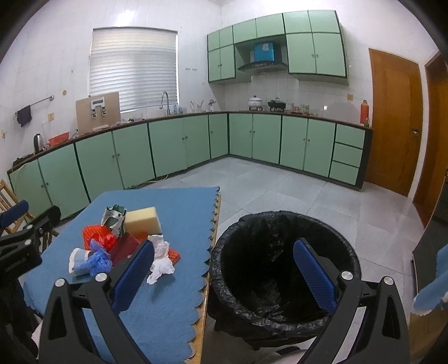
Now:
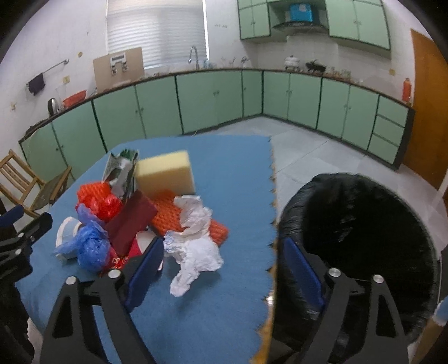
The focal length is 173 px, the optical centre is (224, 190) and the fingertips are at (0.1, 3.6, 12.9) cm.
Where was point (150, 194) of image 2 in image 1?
[134, 233]
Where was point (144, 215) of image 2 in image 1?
[131, 246]
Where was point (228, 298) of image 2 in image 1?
[179, 291]
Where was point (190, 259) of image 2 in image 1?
[157, 267]
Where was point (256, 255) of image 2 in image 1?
[196, 268]
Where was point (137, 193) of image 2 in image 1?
[127, 233]
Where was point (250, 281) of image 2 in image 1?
[192, 282]
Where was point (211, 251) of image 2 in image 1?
[168, 264]
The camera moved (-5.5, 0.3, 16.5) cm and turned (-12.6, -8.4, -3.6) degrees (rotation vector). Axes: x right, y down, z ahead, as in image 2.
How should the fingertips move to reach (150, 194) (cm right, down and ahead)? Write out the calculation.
In image 1: (134, 233)
Lens distortion: too large to triangulate
Depth by eye: about 28.1 cm
Right of the camera: about -12.8 cm
Down from the camera: about 0.6 cm
From the fingertips = (right, down, depth) - fingertips = (-12.8, 0.6, 28.1) - (0.1, 3.6, 12.9) = (-12.9, -3.0, 15.2) cm
Between the fingers? no
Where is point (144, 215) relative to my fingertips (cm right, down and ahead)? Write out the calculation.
In image 1: (131, 246)
Lens distortion: too large to triangulate
Depth by eye: about 19.8 cm
Right of the camera: about -10.0 cm
Down from the camera: about 3.1 cm
From the fingertips = (right, down, depth) - fingertips = (-10.0, 3.1, 19.8) - (0.1, 3.6, 12.9) = (-10.1, -0.5, 6.9) cm
Between the fingers? no
